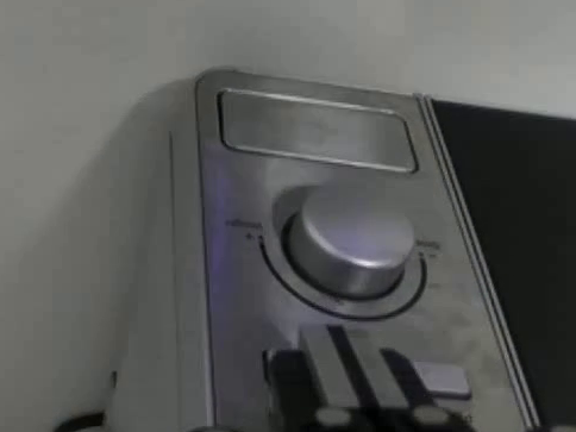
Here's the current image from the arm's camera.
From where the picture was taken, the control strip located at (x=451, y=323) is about 210 mm away.
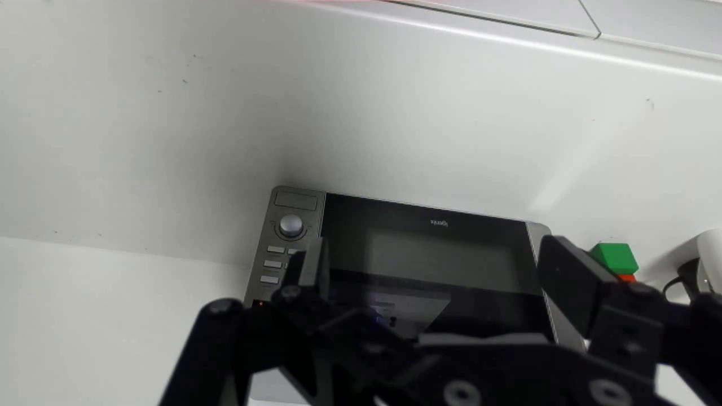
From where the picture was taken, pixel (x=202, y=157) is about 555 mm away.
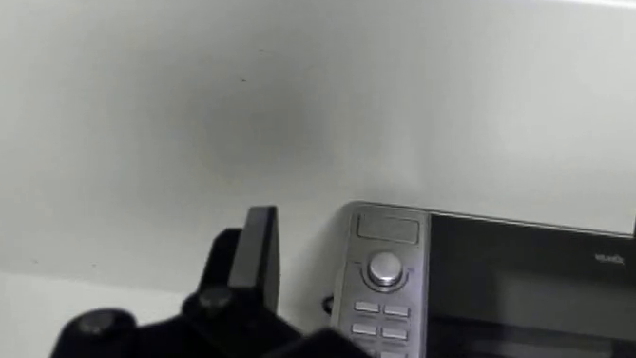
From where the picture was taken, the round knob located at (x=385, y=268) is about 609 mm away.
